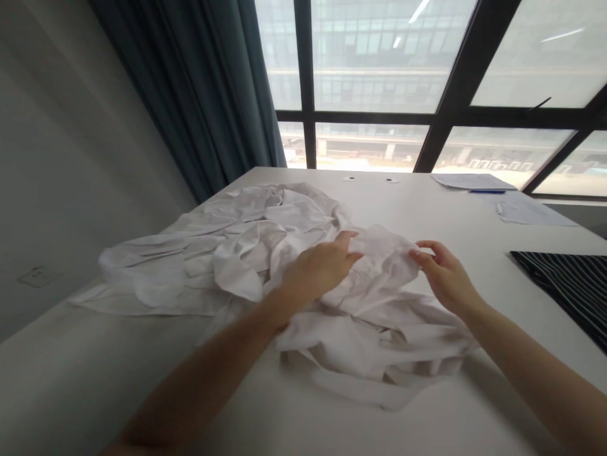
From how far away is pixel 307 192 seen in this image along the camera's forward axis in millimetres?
671

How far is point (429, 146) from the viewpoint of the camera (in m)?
1.15

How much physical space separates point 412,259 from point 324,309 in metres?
0.16

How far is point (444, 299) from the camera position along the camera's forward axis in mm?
234

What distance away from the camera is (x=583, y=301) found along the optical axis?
28.3cm

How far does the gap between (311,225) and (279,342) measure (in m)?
0.36

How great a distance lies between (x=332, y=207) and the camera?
630mm

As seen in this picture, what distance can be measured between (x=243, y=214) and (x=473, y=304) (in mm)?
575

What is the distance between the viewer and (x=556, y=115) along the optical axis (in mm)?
907

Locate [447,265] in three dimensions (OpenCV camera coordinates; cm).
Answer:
(19.4, 6.6, 24.0)

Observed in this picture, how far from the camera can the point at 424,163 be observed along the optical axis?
1.21 metres

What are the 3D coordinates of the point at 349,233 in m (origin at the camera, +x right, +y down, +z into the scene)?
(0.068, 0.011, 0.274)

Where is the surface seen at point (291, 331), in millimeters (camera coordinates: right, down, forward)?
(-10, 144, 212)

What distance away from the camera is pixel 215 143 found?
4.033ft

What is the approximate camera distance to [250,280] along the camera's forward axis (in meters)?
0.33
